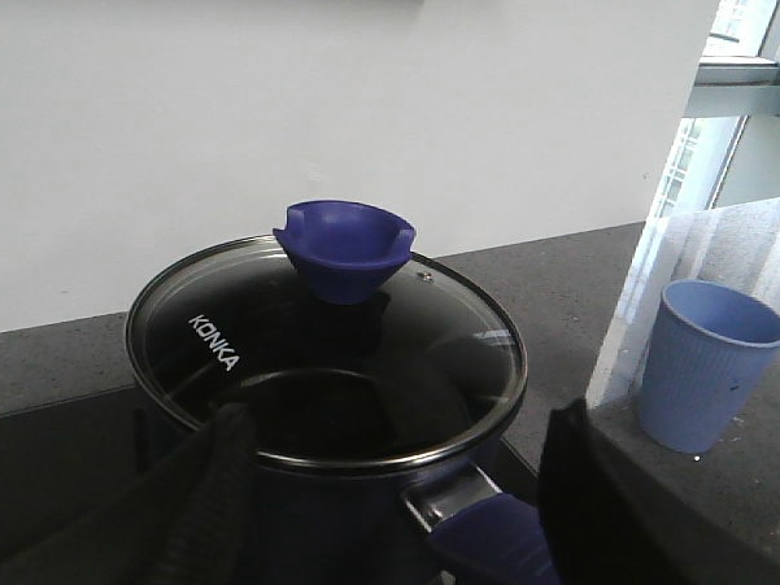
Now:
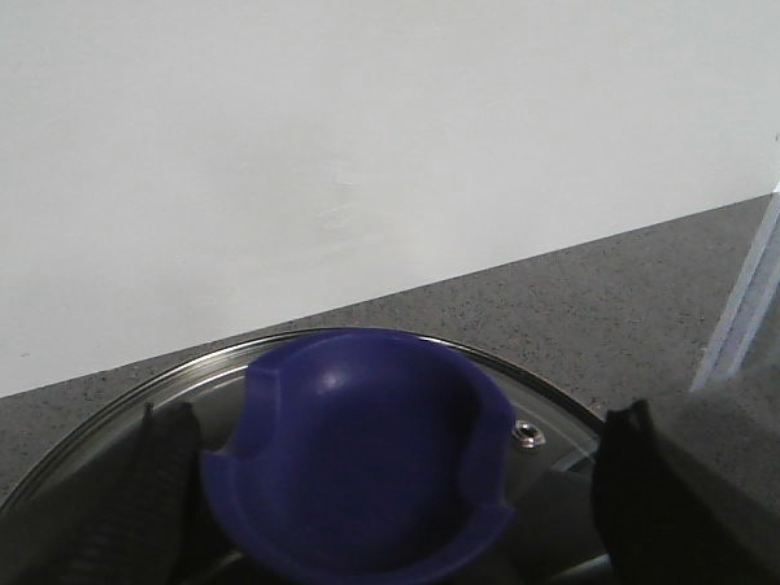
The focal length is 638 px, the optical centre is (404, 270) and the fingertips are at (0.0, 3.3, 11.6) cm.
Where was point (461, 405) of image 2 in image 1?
[390, 229]
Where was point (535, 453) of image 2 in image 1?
[427, 283]
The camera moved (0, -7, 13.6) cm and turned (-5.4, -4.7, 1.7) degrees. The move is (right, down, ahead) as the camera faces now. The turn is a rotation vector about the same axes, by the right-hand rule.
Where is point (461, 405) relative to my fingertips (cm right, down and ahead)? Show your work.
Same point in image 1: (390, 229)
Lens distortion: small
Corrected for the turn = (390, 229) rotated by (5.4, 4.7, -1.7) degrees = (440, 168)
Disparity in y = 168 - 405 = -237 px
Pixels from centre = 168 - 270 = -102 px
Depth = (focal length * move down - pixels from centre * move ahead) / disparity = (638 * (-7) - (-102) * 13.6) / (-237) = (-4466 - (-1387.2)) / (-237) = -3078.8 / (-237) = 13.0 cm
Right of the camera = (x - centre x) * depth / focal length = (461 - 404) * 13.0 / 638 = 1.2 cm
Down from the camera = (y - centre y) * depth / focal length = (405 - 270) * 13.0 / 638 = 2.8 cm
Offset = (right, down, depth) - fingertips = (1.2, 2.8, 13.0) - (0.0, 3.3, 11.6) = (1.2, -0.5, 1.4) cm
Between the fingers? maybe
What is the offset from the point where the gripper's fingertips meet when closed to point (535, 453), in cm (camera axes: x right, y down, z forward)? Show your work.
Same point in image 1: (427, 283)
Lens distortion: small
Corrected for the turn = (427, 283) rotated by (5.4, 4.7, -1.7) degrees = (479, 221)
Disparity in y = 221 - 453 = -232 px
Pixels from centre = 221 - 270 = -49 px
Depth = (focal length * move down - pixels from centre * move ahead) / disparity = (638 * (-7) - (-49) * 13.6) / (-232) = (-4466 - (-666.4)) / (-232) = -3799.6 / (-232) = 16.4 cm
Right of the camera = (x - centre x) * depth / focal length = (535 - 404) * 16.4 / 638 = 3.4 cm
Down from the camera = (y - centre y) * depth / focal length = (453 - 270) * 16.4 / 638 = 4.7 cm
Offset = (right, down, depth) - fingertips = (3.4, 4.7, 16.4) - (0.0, 3.3, 11.6) = (3.4, 1.4, 4.8) cm
Between the fingers? no
